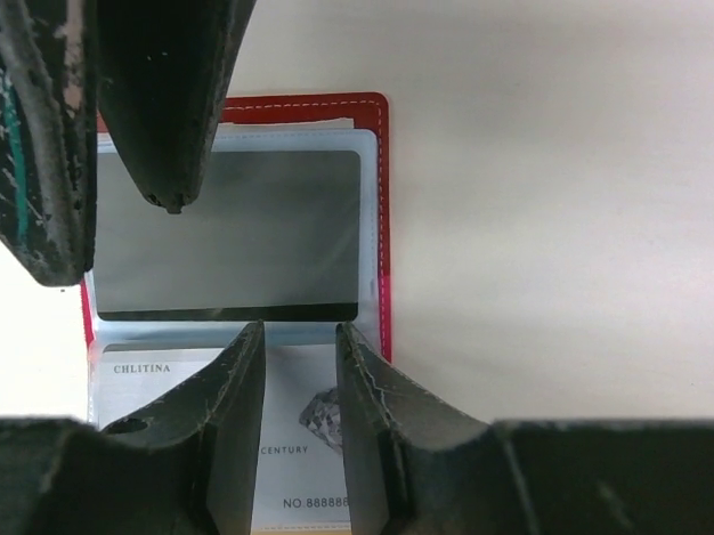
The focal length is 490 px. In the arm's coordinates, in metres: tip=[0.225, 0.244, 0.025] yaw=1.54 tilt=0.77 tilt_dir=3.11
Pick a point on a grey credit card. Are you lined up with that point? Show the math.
Grey credit card: at (248, 259)
Going straight down, the gripper lands at: (299, 325)
Offset right in the picture ~ -0.017 m
Offset up in the picture ~ 0.021 m
Picture right, in the arm's axes = (cos(yaw), sin(yaw)) = (cos(1.54), sin(1.54)) = (0.031, 1.000)
Picture up, in the arm's axes = (-sin(yaw), cos(yaw)) = (-1.000, 0.031)
Move = offset right * picture right + offset up * picture up = -0.017 * (0.031, 1.000) + 0.021 * (-1.000, 0.031) = (-0.022, -0.016) m
Target = tip + move = (0.225, 0.244) + (-0.022, -0.016) = (0.203, 0.228) m
Length of the move = sqrt((-0.022)**2 + (-0.016)**2) = 0.027 m
Lined up (within 0.02 m)? 0.027 >= 0.02, so no
